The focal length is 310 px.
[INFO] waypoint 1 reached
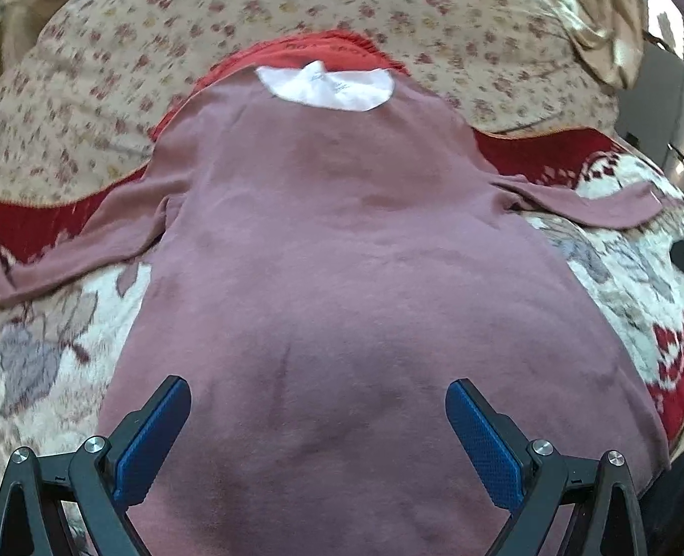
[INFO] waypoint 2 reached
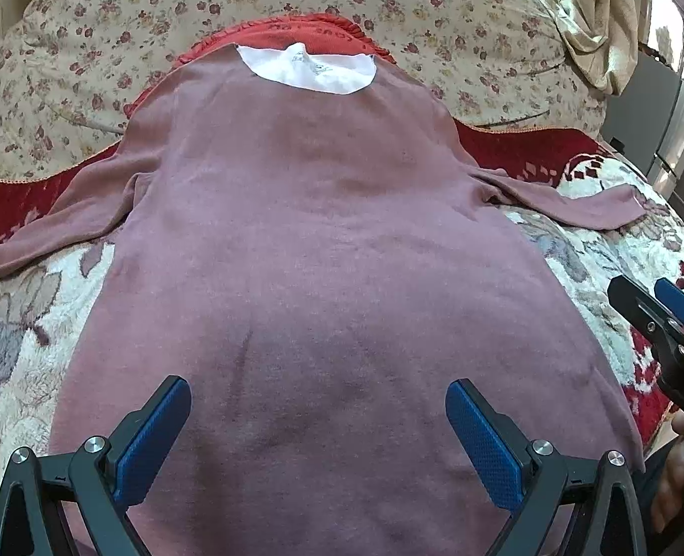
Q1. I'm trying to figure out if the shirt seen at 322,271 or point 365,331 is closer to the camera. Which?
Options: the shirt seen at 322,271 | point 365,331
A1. point 365,331

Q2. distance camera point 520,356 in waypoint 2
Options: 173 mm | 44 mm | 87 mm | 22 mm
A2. 173 mm

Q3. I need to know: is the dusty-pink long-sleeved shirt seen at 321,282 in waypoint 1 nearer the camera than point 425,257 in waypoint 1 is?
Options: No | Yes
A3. Yes

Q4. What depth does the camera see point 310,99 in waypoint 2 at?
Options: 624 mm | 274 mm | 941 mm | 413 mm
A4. 274 mm

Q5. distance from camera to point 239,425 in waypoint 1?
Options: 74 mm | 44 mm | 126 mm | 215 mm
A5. 126 mm

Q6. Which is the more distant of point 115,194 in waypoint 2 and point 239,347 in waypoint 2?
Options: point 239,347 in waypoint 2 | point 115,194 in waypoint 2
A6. point 115,194 in waypoint 2

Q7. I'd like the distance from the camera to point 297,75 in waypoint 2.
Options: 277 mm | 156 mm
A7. 277 mm

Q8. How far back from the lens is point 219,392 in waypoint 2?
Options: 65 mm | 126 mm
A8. 126 mm

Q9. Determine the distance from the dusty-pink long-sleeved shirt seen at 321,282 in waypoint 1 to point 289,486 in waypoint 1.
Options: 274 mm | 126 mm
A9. 126 mm

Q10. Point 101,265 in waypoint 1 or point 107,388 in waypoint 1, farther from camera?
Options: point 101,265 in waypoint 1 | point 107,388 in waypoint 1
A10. point 101,265 in waypoint 1

